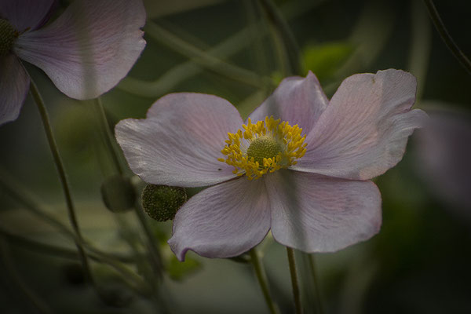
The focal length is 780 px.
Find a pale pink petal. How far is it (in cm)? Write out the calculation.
Pixel: (363, 127)
Edges: (316, 173), (414, 78)
Span in pixels = √((414 - 316)² + (173 - 78)²) = 136 px
Physical span ≈ 2.6 cm
Depth = focal length · physical span / span in pixels = 780 · 2.6 / 136 = 14.9 cm
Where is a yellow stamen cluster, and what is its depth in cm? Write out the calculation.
Pixel: (264, 147)
Edges: (217, 159), (305, 136)
Span in pixels = √((305 - 217)² + (159 - 136)²) = 91 px
Physical span ≈ 2.0 cm
Depth = focal length · physical span / span in pixels = 780 · 2.0 / 91 = 17.1 cm
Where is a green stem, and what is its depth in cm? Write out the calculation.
Pixel: (61, 179)
Edges: (31, 80), (93, 284)
Span in pixels = √((93 - 31)² + (284 - 80)²) = 213 px
Physical span ≈ 4.1 cm
Depth = focal length · physical span / span in pixels = 780 · 4.1 / 213 = 15.0 cm
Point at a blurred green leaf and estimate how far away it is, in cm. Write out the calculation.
Pixel: (326, 58)
Edges: (305, 65), (352, 48)
Span in pixels = √((352 - 305)² + (65 - 48)²) = 50 px
Physical span ≈ 1.4 cm
Depth = focal length · physical span / span in pixels = 780 · 1.4 / 50 = 21.8 cm
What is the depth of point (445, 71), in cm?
27.2
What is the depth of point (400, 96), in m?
0.147
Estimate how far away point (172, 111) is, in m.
0.165
